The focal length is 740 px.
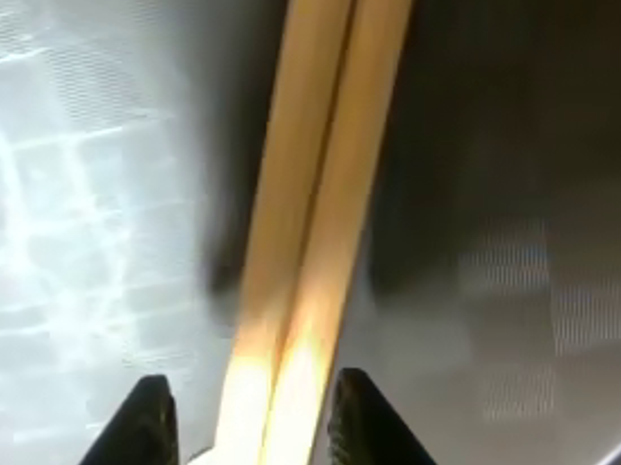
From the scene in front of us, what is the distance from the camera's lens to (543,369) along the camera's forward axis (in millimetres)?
117

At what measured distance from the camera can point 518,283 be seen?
0.11m

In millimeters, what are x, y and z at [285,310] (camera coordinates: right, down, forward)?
(-4, 11, 104)

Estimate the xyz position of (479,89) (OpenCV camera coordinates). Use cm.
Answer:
(2.2, -1.9, 9.6)

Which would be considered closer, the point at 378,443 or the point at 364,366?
the point at 378,443

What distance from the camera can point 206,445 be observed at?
0.12 meters

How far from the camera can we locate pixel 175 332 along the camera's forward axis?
4.45 inches

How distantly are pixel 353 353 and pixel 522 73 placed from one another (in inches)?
1.91

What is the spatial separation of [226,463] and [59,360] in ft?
0.10

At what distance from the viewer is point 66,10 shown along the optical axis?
8.9 cm

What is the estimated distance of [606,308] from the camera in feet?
0.37

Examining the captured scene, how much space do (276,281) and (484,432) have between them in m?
0.05

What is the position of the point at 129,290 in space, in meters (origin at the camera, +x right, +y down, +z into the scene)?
(-0.027, 0.008, 0.109)

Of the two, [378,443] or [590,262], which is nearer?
[378,443]

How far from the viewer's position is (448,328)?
0.11 metres

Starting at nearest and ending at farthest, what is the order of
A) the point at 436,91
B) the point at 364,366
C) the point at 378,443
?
1. the point at 378,443
2. the point at 436,91
3. the point at 364,366

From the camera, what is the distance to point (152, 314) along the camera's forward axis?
111 mm

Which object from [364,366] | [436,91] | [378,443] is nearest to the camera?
[378,443]

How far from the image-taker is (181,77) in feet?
0.31

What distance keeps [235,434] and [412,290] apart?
0.115 feet

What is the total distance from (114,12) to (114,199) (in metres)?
0.03

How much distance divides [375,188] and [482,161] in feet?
0.05

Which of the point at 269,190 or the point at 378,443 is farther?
the point at 269,190
